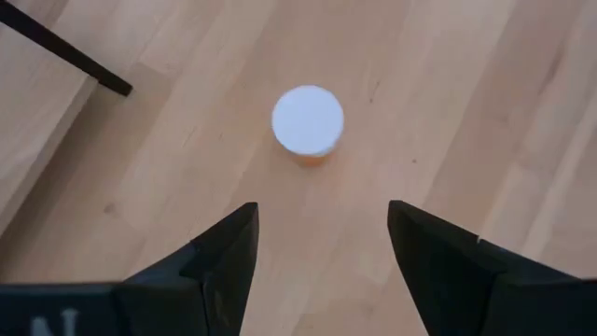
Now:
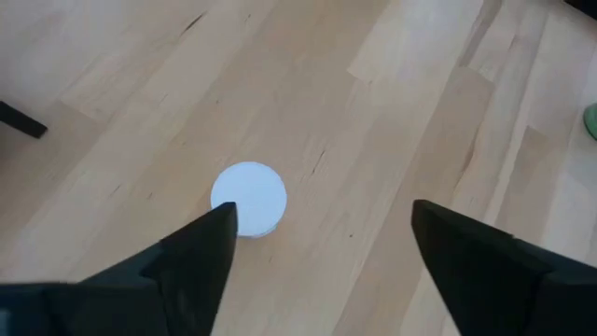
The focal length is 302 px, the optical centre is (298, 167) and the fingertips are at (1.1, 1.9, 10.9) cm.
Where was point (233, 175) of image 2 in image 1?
[290, 98]
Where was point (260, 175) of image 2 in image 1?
[316, 96]
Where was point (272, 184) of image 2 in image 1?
[328, 102]
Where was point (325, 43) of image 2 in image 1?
out of view
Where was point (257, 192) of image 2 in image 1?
[315, 112]
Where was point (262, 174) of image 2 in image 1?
[318, 95]
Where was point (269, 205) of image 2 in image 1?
[326, 123]
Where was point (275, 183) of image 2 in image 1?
[330, 101]
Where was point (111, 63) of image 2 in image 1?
[174, 21]
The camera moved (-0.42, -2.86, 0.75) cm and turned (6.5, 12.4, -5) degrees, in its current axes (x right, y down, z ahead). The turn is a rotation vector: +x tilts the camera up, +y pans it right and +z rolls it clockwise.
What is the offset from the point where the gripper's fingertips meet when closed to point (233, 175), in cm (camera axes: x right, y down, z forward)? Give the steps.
Match in image 1: (290, 98)
Lens distortion: small
With the camera's turn undone = (290, 98) rotated by (-6.5, -12.4, 5) degrees = (229, 129)
Parallax in y = 129 − 175 = -46 px
Pixels from centre = 129 − 167 = -38 px
Depth = (focal length × move down − pixels from centre × move ahead) ÷ parallax = (302 × (-2.86) − (-38) × 0.75) ÷ (-46) = (-863.72 − (-28.5)) ÷ (-46) = -835.22 ÷ (-46) = 18.2 cm
Right of the camera = (x − centre x) × depth ÷ focal length = (233 − 298) × 18.2 ÷ 302 = -3.9 cm
Down from the camera = (y − centre y) × depth ÷ focal length = (175 − 167) × 18.2 ÷ 302 = 0.5 cm
Offset = (right, down, depth) − fingertips = (-3.9, 0.5, 18.2) − (1.1, 1.9, 10.9) = (-5.0, -1.4, 7.3) cm
Would the fingertips close on that exact spot? no
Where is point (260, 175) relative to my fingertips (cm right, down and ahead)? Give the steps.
Match in image 1: (316, 96)
Lens distortion: small
With the camera's turn undone = (316, 96) rotated by (-6.5, -12.4, 5) degrees = (255, 130)
Parallax in y = 130 − 175 = -45 px
Pixels from centre = 130 − 167 = -37 px
Depth = (focal length × move down − pixels from centre × move ahead) ÷ parallax = (302 × (-2.86) − (-37) × 0.75) ÷ (-45) = (-863.72 − (-27.75)) ÷ (-45) = -835.97 ÷ (-45) = 18.6 cm
Right of the camera = (x − centre x) × depth ÷ focal length = (260 − 298) × 18.6 ÷ 302 = -2.3 cm
Down from the camera = (y − centre y) × depth ÷ focal length = (175 − 167) × 18.6 ÷ 302 = 0.5 cm
Offset = (right, down, depth) − fingertips = (-2.3, 0.5, 18.6) − (1.1, 1.9, 10.9) = (-3.4, -1.4, 7.7) cm
Would the fingertips close on that exact spot? no
